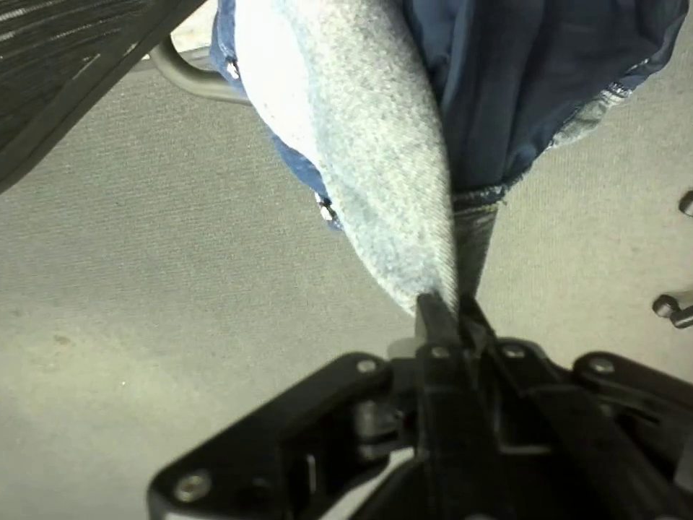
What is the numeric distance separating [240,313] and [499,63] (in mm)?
1547

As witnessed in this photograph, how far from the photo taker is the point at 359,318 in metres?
1.642

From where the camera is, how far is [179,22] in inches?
16.23

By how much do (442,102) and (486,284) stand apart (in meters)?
1.383

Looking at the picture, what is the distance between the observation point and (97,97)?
37.6cm

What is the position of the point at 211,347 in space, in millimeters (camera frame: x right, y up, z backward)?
(-448, -290, -1761)

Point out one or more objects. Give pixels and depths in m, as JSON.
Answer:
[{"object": "denim jacket", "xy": [379, 144], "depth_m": 0.163}]

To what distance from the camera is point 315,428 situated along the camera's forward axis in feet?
0.333

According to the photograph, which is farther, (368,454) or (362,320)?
(362,320)

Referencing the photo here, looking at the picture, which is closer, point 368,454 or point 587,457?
point 587,457

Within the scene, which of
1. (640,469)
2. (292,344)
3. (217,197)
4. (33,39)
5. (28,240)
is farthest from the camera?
(292,344)

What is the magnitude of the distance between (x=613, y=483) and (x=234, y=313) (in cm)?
162.6

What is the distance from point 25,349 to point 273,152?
4.003ft

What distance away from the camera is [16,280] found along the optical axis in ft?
5.263

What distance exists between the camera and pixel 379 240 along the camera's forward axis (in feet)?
0.546

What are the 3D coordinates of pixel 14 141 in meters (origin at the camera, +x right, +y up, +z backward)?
(-0.208, 0.074, -0.331)

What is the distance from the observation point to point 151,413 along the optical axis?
204.0 cm

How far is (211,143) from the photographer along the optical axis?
4.134ft
